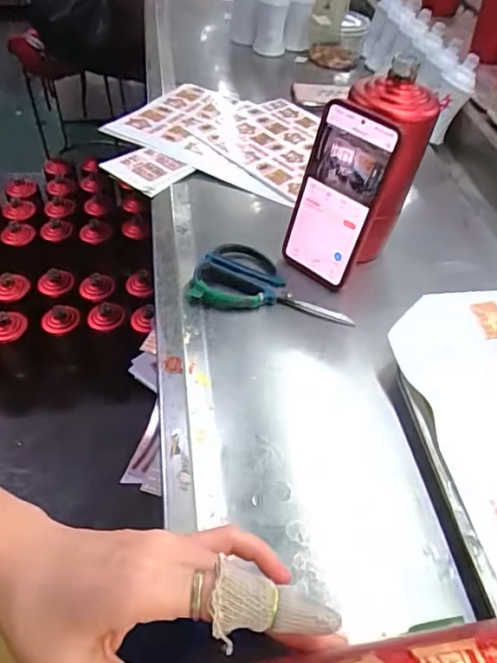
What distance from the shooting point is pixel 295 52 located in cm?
101.8

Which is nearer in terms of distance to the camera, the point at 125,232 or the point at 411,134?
the point at 411,134

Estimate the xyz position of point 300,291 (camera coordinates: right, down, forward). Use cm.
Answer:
(5.4, -4.1, 53.3)

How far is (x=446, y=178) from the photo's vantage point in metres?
0.75

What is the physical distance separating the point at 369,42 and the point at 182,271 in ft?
2.37

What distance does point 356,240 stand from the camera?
0.51 m

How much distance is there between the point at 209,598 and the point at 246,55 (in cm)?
102.7

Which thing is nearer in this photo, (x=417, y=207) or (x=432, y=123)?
(x=432, y=123)

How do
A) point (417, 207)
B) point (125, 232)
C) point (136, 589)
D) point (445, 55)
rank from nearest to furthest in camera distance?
point (136, 589)
point (417, 207)
point (445, 55)
point (125, 232)

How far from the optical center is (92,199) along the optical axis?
4.402ft

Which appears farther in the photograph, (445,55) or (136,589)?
(445,55)

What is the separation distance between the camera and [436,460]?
0.40 metres

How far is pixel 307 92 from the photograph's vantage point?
2.938 ft

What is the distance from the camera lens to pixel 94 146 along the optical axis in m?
2.10

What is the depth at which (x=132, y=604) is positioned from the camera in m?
0.22

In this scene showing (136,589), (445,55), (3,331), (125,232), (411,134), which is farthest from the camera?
(125,232)

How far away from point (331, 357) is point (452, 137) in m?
0.55

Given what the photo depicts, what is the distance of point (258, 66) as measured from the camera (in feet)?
3.41

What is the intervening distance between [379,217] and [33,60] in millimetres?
1407

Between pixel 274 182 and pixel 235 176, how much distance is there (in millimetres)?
51

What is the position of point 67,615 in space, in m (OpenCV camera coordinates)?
(-0.080, 0.125, 0.223)

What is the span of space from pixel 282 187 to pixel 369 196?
0.667 feet

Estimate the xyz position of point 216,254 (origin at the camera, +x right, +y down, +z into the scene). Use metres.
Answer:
(-0.034, -0.082, 0.544)
